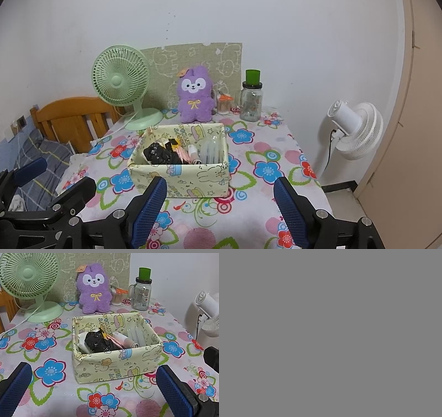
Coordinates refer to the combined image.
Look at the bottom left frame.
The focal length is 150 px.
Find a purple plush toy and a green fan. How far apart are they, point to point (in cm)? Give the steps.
Purple plush toy: at (94, 292), depth ~ 60.0 cm
Green fan: at (29, 272), depth ~ 42.3 cm
Gap in the image plane ~ 20.8 cm
Depth gap = 60.0 - 42.3 = 17.7 cm
Distance = sqrt(gap in the image plane**2 + depth gap**2) = sqrt(20.8**2 + 17.7**2) = 27.3 cm
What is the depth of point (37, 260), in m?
0.421
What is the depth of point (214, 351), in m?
0.109
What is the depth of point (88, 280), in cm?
60.8
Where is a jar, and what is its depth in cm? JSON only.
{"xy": [142, 294], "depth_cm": 61.1}
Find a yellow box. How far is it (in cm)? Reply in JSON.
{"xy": [116, 364], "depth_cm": 29.8}
